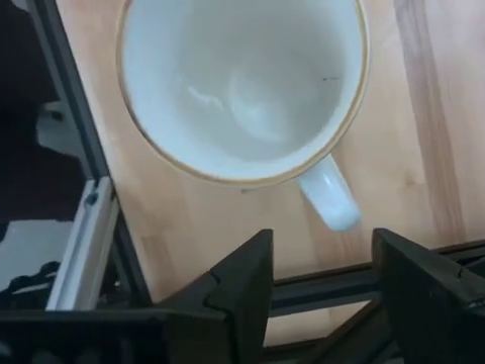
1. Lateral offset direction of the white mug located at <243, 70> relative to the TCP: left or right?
Left.
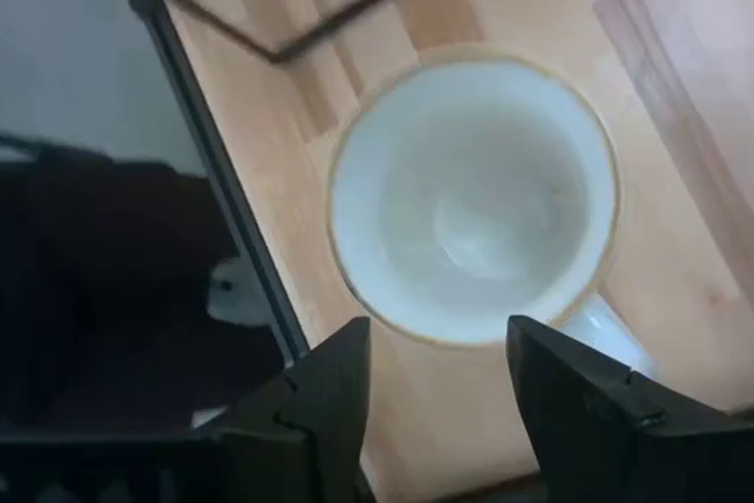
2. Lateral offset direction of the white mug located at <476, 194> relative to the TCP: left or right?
Right.
